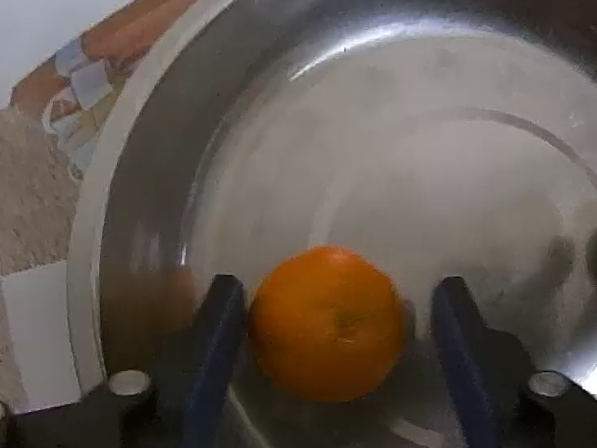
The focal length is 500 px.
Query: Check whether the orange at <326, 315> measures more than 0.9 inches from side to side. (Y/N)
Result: Y
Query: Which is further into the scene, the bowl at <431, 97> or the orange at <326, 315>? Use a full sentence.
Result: Of the bowl at <431, 97> and the orange at <326, 315>, the more remote from the camera is the bowl.
